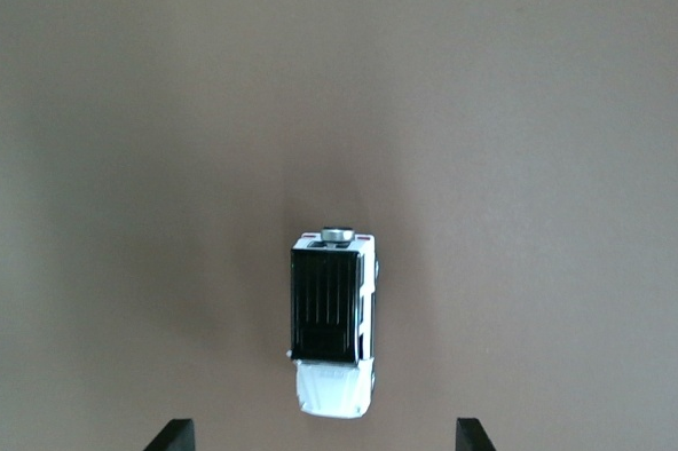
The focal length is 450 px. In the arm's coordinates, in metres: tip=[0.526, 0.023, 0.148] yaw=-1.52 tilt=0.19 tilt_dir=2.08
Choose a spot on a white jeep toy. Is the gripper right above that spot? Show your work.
White jeep toy: pixel (332, 335)
Going straight down, the gripper lands at: (368, 326)
Gap right in the picture: about -0.020 m
Gap up in the picture: about -0.002 m
Picture right, in the arm's axes = (cos(yaw), sin(yaw)) = (cos(-1.52), sin(-1.52)) = (0.051, -0.999)
Picture up, in the arm's axes = (-sin(yaw), cos(yaw)) = (0.999, 0.051)
Move = gap right * picture right + gap up * picture up = -0.020 * (0.051, -0.999) + (-0.002) * (0.999, 0.051) = (-0.003, 0.020) m
Goal = tip + move = (0.526, 0.023) + (-0.003, 0.020) = (0.523, 0.043) m
Distance to move = sqrt((-0.003)^2 + 0.020^2) = 0.02022 m
Lined up (within 0.02 m)? 0.02022 >= 0.02, so no
